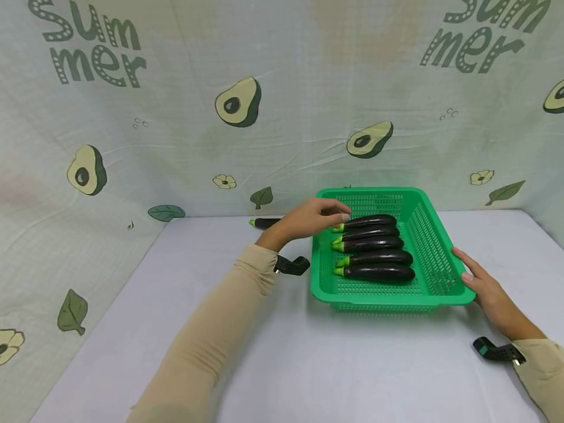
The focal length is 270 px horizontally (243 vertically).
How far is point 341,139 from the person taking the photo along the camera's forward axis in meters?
0.562

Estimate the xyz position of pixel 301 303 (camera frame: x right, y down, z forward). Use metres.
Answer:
(0.040, 0.205, 0.535)

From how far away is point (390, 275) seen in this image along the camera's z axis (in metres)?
0.544

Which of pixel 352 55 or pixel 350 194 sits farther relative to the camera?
pixel 350 194

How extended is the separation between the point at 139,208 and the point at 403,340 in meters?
0.675

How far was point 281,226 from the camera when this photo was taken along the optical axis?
1.464 ft

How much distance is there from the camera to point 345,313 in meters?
0.499

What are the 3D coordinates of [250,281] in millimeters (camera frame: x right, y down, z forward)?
(-45, 113, 397)

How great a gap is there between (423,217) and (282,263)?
358 millimetres

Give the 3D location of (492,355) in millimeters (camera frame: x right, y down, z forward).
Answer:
(329, 252, 389)

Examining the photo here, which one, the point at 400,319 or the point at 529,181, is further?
the point at 529,181

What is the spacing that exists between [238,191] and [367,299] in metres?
0.448

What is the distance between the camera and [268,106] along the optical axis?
520mm

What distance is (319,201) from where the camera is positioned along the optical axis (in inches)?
18.80

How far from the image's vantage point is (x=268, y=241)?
437 millimetres

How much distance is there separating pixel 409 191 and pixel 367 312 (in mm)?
333

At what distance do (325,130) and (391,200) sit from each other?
278 millimetres

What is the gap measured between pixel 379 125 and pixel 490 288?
1.245 feet

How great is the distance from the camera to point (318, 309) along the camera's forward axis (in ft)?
1.699

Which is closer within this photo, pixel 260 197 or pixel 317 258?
pixel 317 258

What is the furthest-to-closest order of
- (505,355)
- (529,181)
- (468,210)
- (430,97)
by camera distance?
1. (468,210)
2. (529,181)
3. (430,97)
4. (505,355)

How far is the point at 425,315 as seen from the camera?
479 millimetres

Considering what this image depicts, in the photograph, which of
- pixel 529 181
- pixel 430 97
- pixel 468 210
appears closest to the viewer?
pixel 430 97
